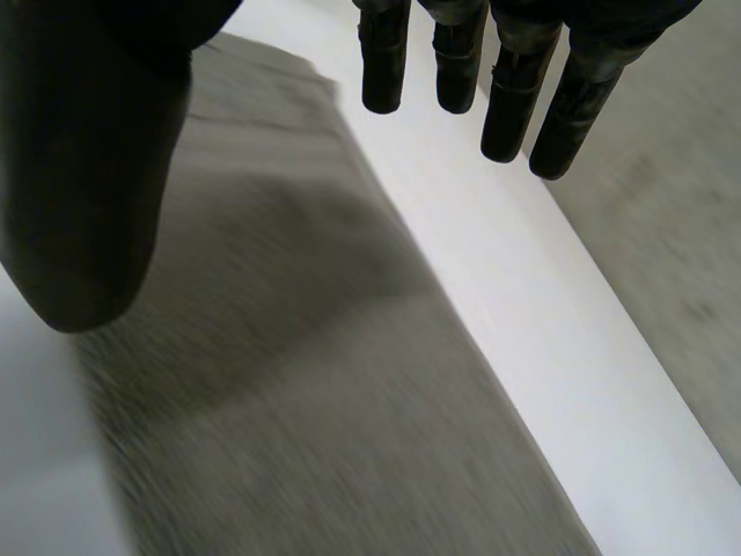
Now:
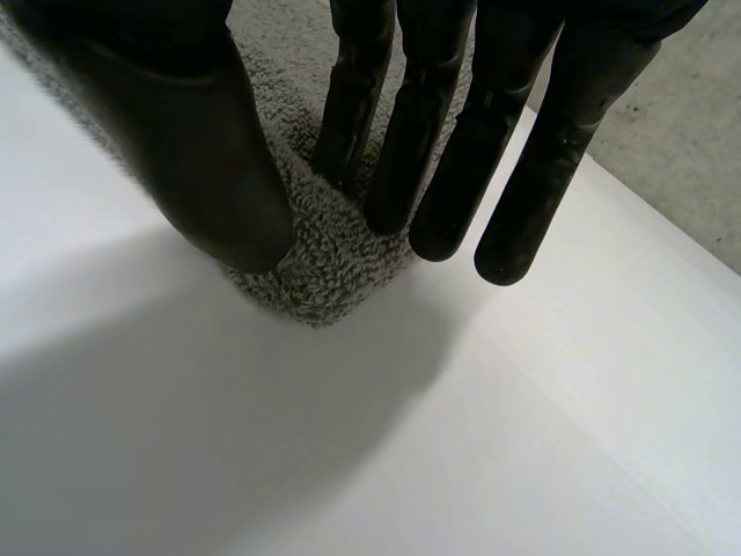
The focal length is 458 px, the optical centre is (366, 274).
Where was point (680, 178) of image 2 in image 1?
[731, 397]
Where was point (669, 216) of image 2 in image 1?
[707, 428]
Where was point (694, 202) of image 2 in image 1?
[738, 426]
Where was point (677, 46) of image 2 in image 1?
out of view
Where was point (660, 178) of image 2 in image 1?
[710, 388]
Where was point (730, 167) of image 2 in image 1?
out of view
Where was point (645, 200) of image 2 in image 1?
[686, 403]
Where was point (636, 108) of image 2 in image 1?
[708, 310]
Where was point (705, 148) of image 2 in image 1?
out of view
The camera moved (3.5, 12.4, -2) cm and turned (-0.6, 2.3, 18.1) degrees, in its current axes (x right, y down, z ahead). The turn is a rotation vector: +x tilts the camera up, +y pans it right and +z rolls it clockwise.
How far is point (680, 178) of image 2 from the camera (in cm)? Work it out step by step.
In image 1: (731, 397)
Lens distortion: small
With the camera's turn undone = (731, 397) rotated by (0.6, -2.3, -18.1) degrees = (720, 276)
Shift in y = 276 - 178 = 98 px
Pixels from centre = 276 - 274 = 2 px
Depth = (focal length · move down - pixels from centre · move ahead) / shift = (458 · 12.4 - 2 · (-2)) / 98 = (5679.2 - (-4)) / 98 = 5683.2 / 98 = 58.0 cm
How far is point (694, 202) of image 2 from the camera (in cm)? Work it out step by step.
In image 1: (738, 426)
Lens distortion: small
With the camera's turn undone = (738, 426) rotated by (0.6, -2.3, -18.1) degrees = (735, 300)
Shift in y = 300 - 202 = 98 px
Pixels from centre = 300 - 274 = 26 px
Depth = (focal length · move down - pixels from centre · move ahead) / shift = (458 · 12.4 - 26 · (-2)) / 98 = (5679.2 - (-52)) / 98 = 5731.2 / 98 = 58.5 cm
